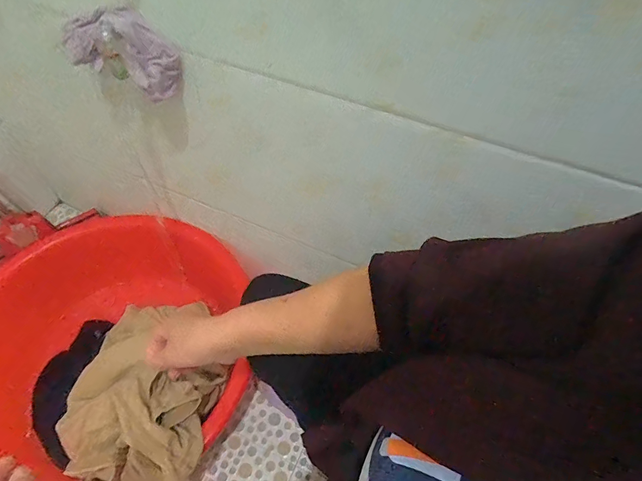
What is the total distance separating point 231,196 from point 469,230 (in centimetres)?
39.2

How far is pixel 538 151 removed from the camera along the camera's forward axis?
38.8cm

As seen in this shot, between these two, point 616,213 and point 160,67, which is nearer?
point 616,213

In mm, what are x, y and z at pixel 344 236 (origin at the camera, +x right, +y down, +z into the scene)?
(37, -5, 609)

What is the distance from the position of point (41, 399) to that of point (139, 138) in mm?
563

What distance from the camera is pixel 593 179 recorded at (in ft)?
1.261

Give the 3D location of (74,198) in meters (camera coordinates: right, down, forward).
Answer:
(-0.670, -0.113, 0.986)

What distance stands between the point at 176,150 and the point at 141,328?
1.163 feet

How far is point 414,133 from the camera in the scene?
42.2cm

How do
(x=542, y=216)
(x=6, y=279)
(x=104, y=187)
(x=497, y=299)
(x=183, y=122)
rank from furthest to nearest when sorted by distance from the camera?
(x=104, y=187) > (x=6, y=279) > (x=183, y=122) > (x=542, y=216) > (x=497, y=299)

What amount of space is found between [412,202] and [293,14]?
0.826 ft

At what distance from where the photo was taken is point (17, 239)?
0.804 meters

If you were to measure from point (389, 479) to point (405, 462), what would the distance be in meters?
0.015

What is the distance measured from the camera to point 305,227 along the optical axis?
636 millimetres

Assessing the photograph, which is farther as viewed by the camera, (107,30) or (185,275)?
(185,275)

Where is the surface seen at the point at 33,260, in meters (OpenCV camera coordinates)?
(-0.583, 0.042, 0.723)

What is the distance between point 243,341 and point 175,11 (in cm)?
38.8

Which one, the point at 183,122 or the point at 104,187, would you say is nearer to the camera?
the point at 183,122

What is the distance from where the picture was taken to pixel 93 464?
54.6 centimetres

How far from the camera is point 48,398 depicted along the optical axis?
71.8 cm

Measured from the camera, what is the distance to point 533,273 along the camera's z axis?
0.882 feet

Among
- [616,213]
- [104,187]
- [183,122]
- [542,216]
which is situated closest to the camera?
[616,213]

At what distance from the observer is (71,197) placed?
98.1 centimetres
